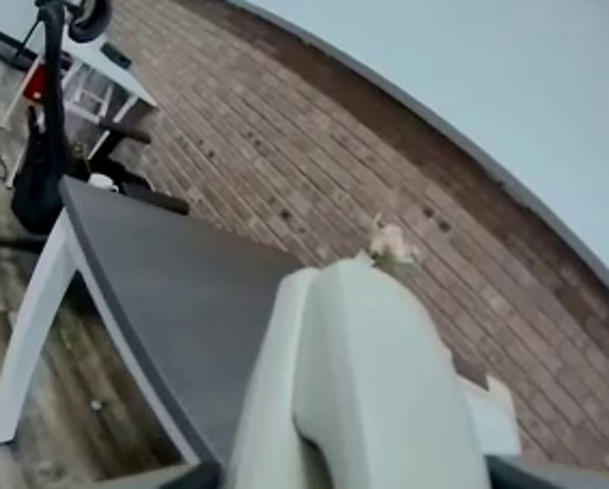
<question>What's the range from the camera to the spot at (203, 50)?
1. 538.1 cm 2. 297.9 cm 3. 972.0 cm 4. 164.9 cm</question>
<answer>4</answer>
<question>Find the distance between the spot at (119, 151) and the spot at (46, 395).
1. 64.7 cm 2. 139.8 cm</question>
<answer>2</answer>
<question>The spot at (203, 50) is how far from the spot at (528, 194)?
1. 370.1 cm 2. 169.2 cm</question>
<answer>2</answer>
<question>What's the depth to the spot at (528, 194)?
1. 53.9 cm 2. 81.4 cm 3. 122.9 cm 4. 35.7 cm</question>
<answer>2</answer>
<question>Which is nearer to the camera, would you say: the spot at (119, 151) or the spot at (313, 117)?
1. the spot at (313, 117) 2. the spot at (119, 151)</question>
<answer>1</answer>
